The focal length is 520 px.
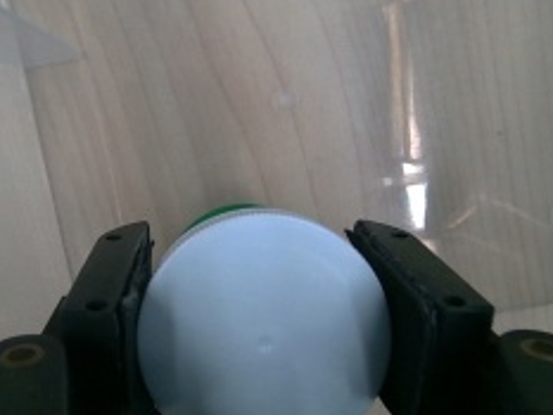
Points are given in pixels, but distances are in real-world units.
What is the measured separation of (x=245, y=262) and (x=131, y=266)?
0.067 ft

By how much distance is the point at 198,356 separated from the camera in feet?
0.239

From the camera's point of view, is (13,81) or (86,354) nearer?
(86,354)

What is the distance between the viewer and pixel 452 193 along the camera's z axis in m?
0.156

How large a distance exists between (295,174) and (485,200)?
5.6cm

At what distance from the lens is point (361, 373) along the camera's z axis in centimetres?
7.7

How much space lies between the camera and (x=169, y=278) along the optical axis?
0.074m

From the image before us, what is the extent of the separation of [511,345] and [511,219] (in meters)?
0.099

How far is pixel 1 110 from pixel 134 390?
0.096 metres

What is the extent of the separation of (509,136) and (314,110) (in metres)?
0.056

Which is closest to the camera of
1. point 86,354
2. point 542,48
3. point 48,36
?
point 86,354

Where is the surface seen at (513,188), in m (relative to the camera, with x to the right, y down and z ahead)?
(0.067, -0.005, 0.158)

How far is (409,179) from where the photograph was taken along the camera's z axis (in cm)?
15.3

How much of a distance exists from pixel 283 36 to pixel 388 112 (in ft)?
0.116

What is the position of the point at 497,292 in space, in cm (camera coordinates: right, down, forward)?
(6.6, 2.6, 16.5)

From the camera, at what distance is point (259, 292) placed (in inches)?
2.91

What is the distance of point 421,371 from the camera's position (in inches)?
2.86

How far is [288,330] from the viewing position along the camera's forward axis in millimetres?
74

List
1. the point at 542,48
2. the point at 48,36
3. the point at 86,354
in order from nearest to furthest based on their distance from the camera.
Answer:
the point at 86,354, the point at 48,36, the point at 542,48

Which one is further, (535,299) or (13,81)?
(535,299)

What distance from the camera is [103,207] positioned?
0.461ft

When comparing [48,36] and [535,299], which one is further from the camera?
[535,299]

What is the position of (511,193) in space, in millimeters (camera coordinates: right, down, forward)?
(67, -4, 159)
